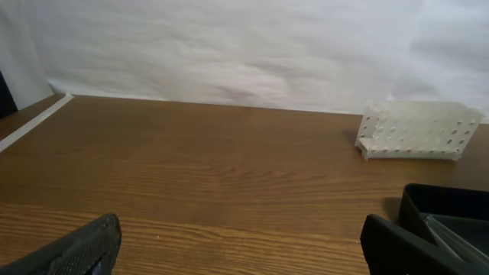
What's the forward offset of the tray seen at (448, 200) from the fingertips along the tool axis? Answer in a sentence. The fingertips would come level with the tray seen at (448, 200) after a forward move of 19.8 centimetres.
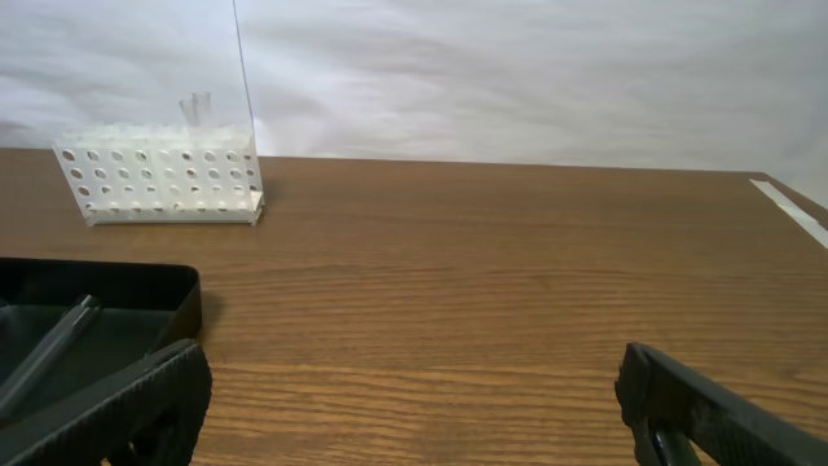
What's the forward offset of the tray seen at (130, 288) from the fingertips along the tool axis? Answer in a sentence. The fingertips would come level with the tray seen at (130, 288) after a forward move of 19.7 centimetres.
